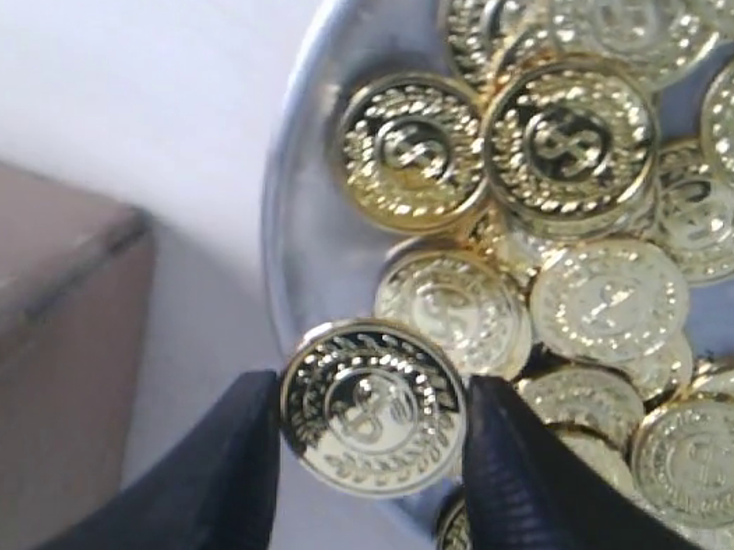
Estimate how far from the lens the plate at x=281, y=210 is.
approx. 15.5 centimetres
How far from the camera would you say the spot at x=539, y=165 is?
approx. 14.3 centimetres
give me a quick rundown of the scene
A dark two-finger gripper has a shiny gold coin with a dollar sign between its fingertips. Behind it, a silver round-edged plate holds a pile of similar gold coins on a pale surface. A brownish box-like object sits at the left edge.
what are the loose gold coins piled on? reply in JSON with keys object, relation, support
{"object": "gold coins", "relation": "on", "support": "silver plate"}
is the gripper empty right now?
no, it's holding a coin
